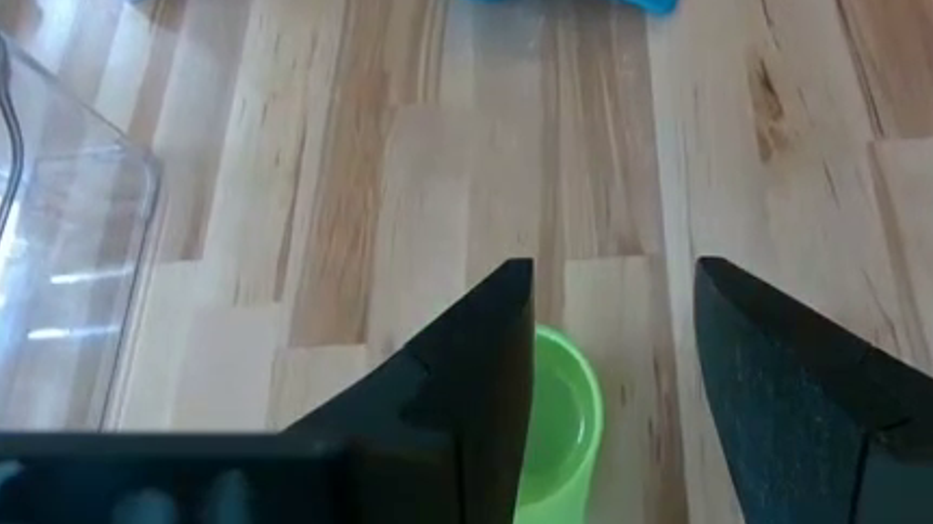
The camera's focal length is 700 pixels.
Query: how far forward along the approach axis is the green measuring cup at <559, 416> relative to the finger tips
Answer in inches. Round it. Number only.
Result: 5
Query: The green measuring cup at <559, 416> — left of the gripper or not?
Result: Yes.
